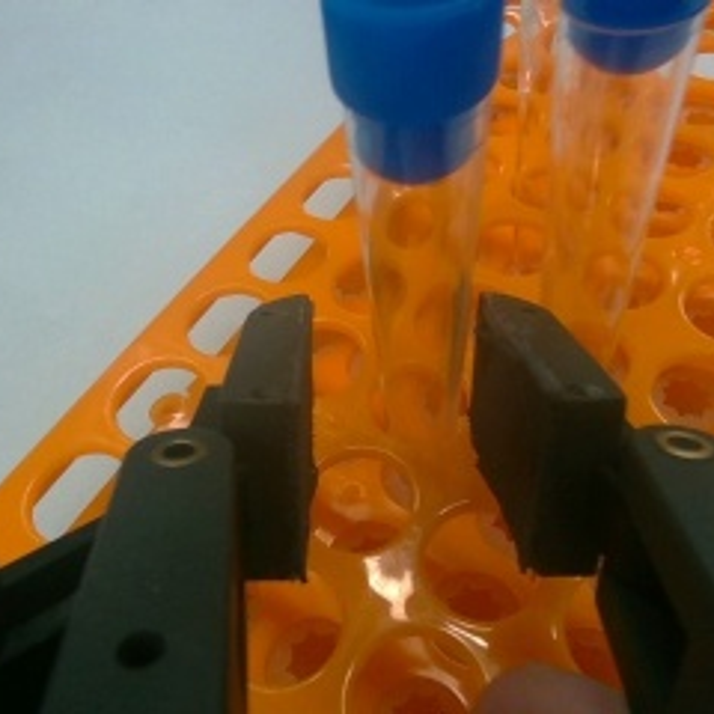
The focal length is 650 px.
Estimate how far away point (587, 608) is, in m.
0.089
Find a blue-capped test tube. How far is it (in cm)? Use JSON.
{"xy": [626, 40], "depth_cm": 6.3}
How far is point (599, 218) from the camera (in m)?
0.087
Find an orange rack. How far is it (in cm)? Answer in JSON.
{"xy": [415, 614], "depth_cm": 9.7}
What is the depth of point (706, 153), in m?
0.155
